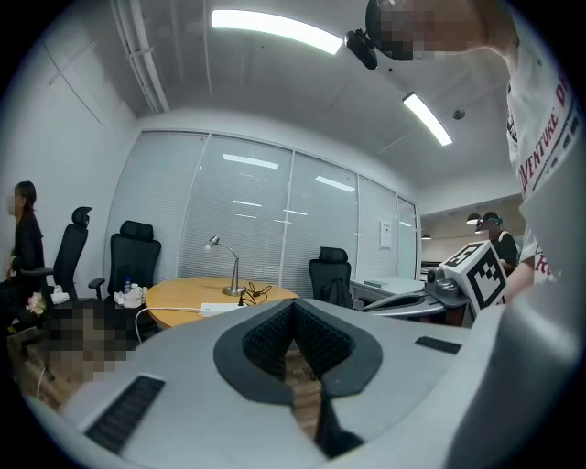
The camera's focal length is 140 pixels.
lamp (x, y) ... (235, 277)
